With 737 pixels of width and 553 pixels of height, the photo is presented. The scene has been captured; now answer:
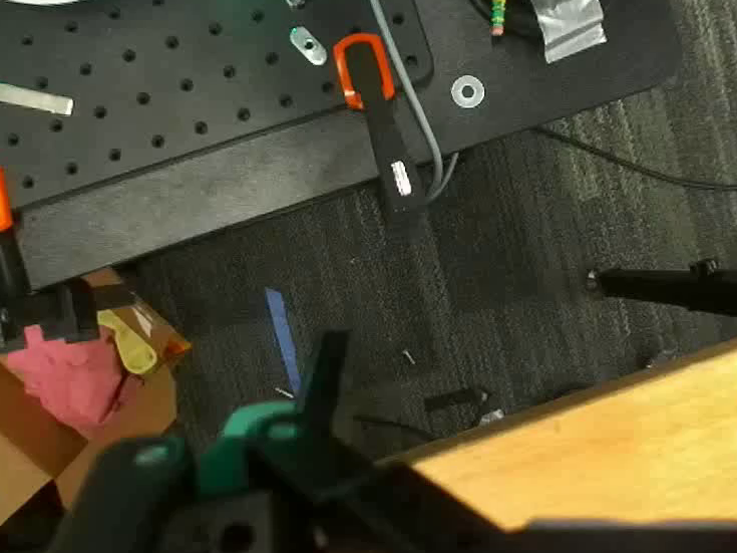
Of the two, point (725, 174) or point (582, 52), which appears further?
point (725, 174)

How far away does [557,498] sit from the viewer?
0.344 meters

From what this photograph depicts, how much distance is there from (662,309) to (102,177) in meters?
1.103

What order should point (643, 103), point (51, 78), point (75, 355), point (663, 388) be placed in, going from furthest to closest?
point (643, 103) > point (75, 355) > point (51, 78) > point (663, 388)

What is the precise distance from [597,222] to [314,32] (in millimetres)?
972

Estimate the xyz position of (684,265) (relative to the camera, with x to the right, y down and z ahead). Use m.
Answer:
(0.559, -0.019, 1.272)

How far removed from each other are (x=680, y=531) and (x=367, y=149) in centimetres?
33.9

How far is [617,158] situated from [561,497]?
1.026 meters

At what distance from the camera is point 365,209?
1.273 metres

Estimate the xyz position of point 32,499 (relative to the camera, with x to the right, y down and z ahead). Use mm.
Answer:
(-459, 305, 1050)

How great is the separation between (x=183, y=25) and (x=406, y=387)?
96.7 centimetres

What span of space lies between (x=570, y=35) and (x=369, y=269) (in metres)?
0.903

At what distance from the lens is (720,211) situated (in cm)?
126.4

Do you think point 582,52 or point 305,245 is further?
point 305,245

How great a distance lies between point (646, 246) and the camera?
1271mm

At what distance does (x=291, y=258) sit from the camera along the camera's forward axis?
1.282m

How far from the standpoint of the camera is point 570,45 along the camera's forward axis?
1.321 ft

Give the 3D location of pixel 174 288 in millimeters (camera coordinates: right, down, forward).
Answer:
(-331, 20, 1288)

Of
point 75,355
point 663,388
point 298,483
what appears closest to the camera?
point 298,483

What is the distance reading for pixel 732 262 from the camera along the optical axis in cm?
127.1

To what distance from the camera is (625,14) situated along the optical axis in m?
0.407

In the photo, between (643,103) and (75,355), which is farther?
(643,103)

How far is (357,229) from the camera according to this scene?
1276 millimetres
